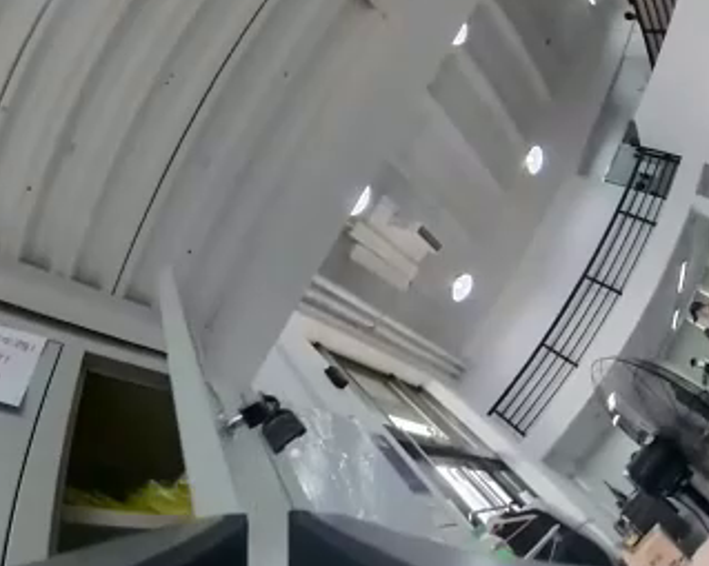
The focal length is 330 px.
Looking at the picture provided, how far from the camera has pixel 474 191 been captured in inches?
212.97

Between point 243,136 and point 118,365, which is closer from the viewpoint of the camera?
point 118,365

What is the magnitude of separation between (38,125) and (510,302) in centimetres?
716.2

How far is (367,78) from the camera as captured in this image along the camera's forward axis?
1.43 m

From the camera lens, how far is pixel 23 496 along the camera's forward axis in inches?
5.28

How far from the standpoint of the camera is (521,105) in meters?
5.36

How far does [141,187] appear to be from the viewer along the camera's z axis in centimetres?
117.9

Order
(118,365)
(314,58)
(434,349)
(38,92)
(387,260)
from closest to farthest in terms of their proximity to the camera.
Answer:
1. (118,365)
2. (38,92)
3. (314,58)
4. (387,260)
5. (434,349)

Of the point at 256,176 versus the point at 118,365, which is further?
the point at 256,176

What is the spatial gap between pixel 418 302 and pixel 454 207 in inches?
62.13

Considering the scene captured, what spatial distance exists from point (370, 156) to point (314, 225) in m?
0.38

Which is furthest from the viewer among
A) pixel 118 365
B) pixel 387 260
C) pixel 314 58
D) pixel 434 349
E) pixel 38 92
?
pixel 434 349

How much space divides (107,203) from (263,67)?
0.85m

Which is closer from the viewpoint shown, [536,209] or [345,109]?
[345,109]

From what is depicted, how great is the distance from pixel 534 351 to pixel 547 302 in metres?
0.95

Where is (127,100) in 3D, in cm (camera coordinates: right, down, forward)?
(-80.9, -74.7, 105.0)

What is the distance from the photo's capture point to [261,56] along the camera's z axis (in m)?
1.27

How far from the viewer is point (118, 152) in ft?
3.57

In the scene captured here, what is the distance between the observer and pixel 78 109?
95.2cm

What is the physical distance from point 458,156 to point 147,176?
469.2 centimetres

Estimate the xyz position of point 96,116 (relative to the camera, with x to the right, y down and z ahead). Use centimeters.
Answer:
(-91.8, -69.0, 100.0)

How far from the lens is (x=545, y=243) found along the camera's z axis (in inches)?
259.98

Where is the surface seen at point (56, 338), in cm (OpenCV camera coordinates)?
(-38.4, 5.8, 32.3)
